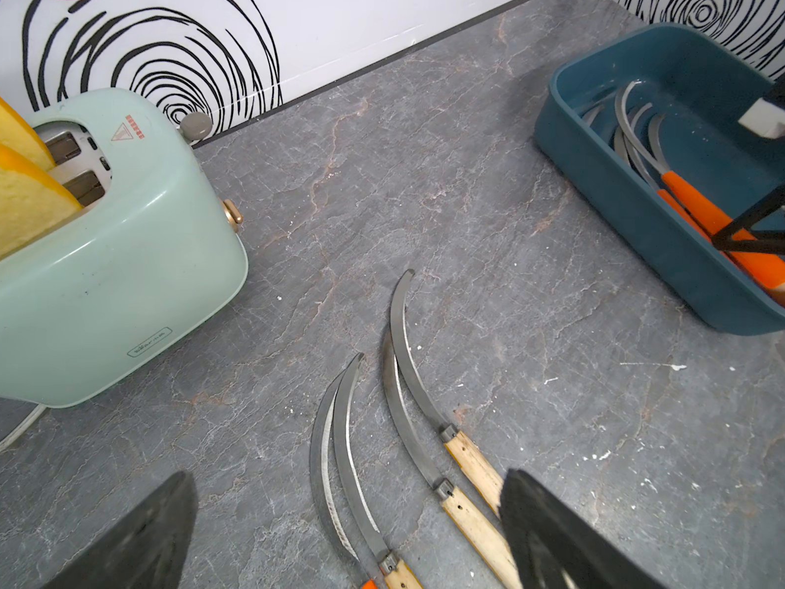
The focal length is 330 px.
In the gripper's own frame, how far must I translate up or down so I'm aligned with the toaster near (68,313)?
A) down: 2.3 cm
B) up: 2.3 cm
A
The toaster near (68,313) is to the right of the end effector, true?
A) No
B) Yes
A
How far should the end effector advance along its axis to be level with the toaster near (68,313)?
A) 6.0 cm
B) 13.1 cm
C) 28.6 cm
B
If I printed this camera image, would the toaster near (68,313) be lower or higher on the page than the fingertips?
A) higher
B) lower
A
